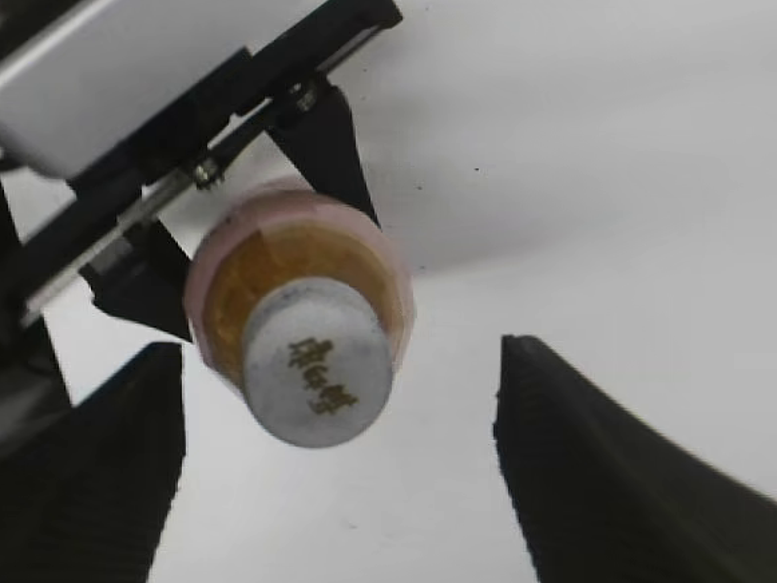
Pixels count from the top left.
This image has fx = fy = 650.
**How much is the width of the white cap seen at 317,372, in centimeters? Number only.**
2.6

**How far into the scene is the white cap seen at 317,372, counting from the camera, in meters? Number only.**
0.112

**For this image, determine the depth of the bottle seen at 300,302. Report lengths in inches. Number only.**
4.4

